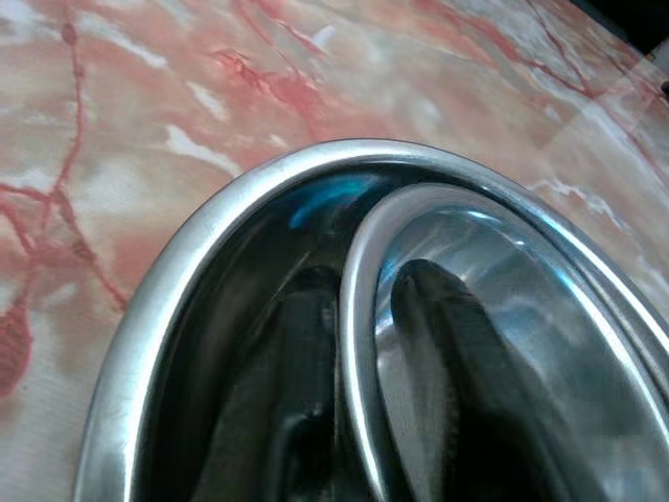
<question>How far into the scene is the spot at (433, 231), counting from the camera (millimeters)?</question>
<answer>133 millimeters.</answer>
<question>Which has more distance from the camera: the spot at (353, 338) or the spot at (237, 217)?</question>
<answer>The spot at (237, 217).</answer>
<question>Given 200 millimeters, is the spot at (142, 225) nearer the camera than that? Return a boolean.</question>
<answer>True</answer>
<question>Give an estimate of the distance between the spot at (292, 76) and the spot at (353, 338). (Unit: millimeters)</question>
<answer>168 millimeters.</answer>
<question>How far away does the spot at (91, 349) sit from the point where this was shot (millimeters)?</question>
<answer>105 millimeters.</answer>
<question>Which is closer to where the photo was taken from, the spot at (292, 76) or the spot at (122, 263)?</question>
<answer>The spot at (122, 263).</answer>
